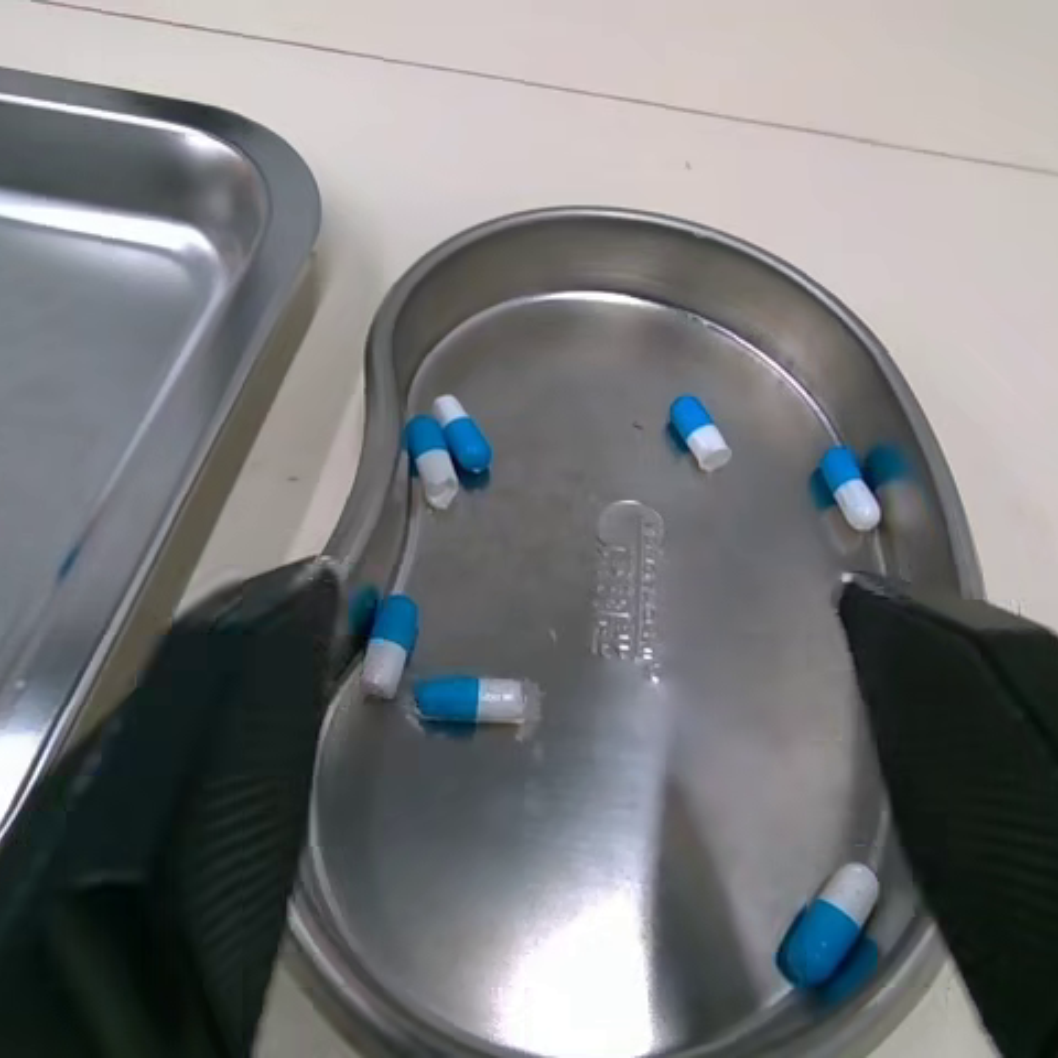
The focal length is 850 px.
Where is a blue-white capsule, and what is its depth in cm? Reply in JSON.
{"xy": [395, 627], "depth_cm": 15.0}
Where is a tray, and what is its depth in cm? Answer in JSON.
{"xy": [87, 254], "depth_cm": 21.8}
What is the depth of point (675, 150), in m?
0.265
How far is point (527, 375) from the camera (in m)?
0.199
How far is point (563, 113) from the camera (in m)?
0.271
